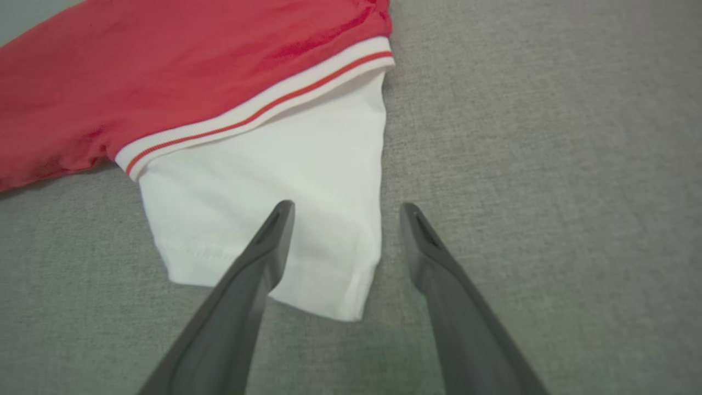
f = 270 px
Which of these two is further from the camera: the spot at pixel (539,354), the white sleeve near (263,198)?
The white sleeve near (263,198).
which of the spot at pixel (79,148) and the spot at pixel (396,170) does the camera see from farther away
The spot at pixel (79,148).
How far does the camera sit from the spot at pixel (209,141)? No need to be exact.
142 millimeters.
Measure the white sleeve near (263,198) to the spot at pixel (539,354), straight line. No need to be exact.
128 millimeters.
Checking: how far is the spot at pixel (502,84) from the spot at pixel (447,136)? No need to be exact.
43 millimeters.
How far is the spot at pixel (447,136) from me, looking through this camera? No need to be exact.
128 millimeters.
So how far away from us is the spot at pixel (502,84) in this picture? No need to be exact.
136 millimeters.
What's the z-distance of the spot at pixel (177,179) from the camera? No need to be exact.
134 millimeters.
